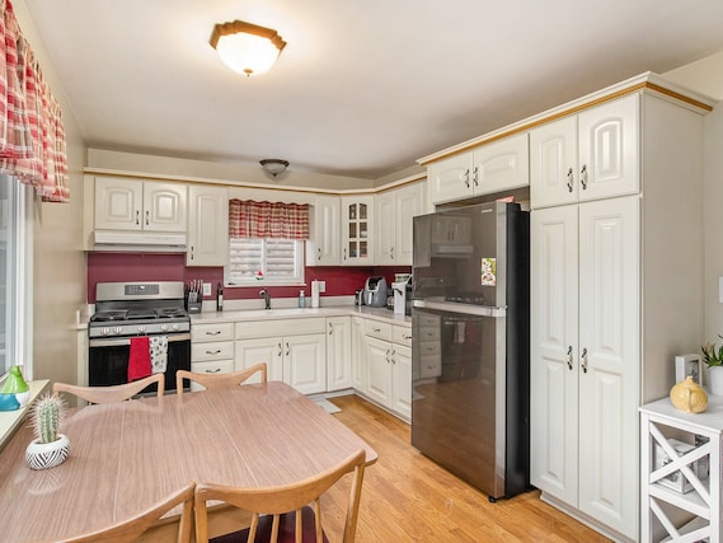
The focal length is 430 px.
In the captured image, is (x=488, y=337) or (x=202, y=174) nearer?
(x=488, y=337)

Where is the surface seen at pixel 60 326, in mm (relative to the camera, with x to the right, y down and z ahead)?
(-1833, 333, 2620)

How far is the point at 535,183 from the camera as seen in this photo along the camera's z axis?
7.91 feet

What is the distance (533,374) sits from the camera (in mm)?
2464

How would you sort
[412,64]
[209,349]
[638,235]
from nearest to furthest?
[638,235]
[412,64]
[209,349]

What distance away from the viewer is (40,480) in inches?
48.2

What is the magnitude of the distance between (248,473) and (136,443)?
49cm

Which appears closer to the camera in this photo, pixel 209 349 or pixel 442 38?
pixel 442 38

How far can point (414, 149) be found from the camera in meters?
3.99

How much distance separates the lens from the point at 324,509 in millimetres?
2369

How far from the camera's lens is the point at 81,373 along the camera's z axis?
3247mm

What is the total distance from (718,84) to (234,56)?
2412mm

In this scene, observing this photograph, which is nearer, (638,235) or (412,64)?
(638,235)

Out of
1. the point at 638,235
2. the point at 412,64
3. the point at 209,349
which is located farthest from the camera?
the point at 209,349

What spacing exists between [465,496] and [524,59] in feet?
8.01

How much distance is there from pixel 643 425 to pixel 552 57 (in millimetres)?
1846

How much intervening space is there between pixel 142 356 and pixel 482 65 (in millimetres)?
3128

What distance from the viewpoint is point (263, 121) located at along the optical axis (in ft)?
10.6

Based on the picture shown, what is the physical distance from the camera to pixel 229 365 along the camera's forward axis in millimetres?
3791

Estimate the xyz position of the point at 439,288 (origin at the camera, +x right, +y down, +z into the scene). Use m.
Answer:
(0.50, 0.11, 2.80)

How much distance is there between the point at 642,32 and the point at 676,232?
949 millimetres

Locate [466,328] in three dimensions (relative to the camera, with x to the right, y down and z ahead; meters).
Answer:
(0.63, 0.34, 2.58)

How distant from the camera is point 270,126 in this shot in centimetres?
334
